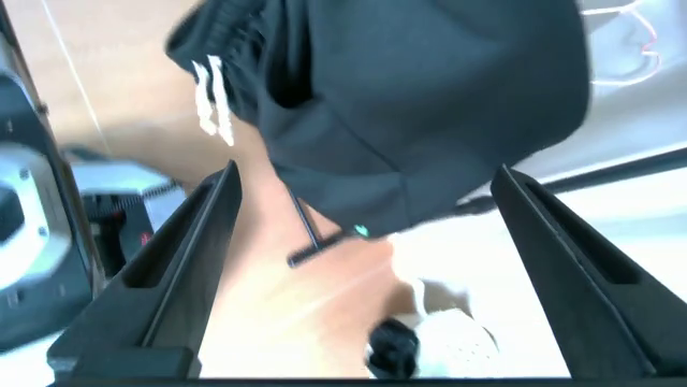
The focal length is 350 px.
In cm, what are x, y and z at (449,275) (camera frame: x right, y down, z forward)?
(36.4, 27.9, 118.9)

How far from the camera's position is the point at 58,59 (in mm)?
1075

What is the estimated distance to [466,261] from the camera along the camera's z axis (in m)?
1.086

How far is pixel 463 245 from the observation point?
1.067 metres

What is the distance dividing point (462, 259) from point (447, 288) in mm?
186

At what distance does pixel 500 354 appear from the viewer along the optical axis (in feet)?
3.682

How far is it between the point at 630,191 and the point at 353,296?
906 mm

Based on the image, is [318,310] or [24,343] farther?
[318,310]

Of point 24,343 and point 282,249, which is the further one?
point 282,249

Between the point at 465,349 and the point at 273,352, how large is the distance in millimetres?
628

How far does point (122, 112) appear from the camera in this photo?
1.117 meters

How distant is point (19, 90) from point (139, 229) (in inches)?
24.81

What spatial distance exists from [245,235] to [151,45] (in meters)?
0.720

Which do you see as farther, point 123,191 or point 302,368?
point 302,368

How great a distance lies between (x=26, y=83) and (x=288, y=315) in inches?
39.12

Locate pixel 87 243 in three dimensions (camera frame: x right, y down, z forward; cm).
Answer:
(-28.3, 5.5, 38.4)

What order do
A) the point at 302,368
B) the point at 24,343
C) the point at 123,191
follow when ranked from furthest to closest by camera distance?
the point at 302,368, the point at 123,191, the point at 24,343

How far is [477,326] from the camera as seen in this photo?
114.8 cm

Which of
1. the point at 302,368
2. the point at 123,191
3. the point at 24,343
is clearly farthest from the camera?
the point at 302,368

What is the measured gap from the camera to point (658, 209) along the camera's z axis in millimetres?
578

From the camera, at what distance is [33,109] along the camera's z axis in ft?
1.228

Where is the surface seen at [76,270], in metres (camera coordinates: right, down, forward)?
(-0.282, 0.081, 0.367)

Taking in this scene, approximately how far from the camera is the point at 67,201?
374 millimetres
